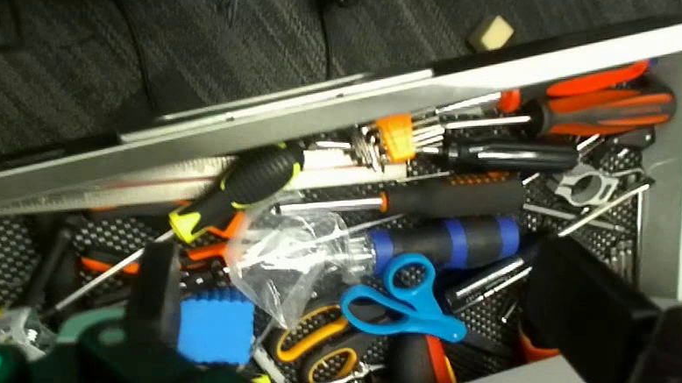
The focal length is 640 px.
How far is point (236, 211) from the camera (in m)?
0.45
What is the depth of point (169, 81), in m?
1.22
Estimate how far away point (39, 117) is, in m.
1.18
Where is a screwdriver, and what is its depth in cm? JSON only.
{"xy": [266, 169], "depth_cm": 44.4}
